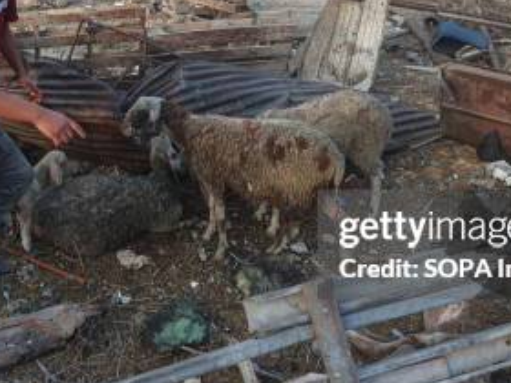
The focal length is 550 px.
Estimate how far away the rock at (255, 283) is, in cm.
338.1
